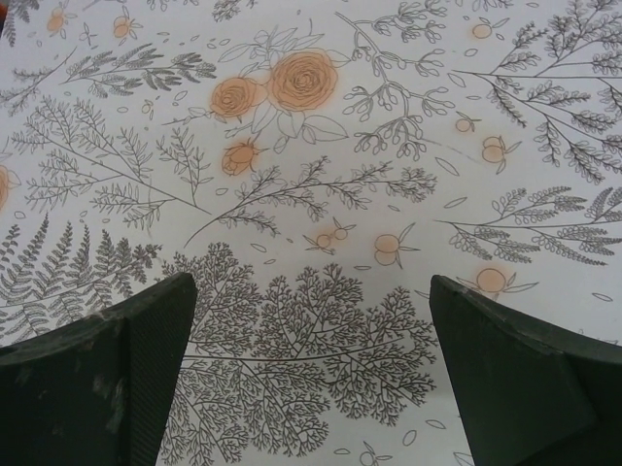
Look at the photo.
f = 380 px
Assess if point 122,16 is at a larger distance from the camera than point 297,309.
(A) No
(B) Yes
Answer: B
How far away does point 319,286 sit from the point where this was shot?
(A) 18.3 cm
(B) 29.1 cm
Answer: A
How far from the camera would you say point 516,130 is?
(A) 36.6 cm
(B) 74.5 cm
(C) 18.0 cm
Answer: C
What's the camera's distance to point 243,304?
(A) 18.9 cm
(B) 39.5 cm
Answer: A
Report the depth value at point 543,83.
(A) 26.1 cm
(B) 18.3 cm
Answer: B
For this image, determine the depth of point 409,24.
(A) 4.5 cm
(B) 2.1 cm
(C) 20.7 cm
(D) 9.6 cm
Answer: C
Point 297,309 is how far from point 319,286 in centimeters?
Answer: 1.5 cm
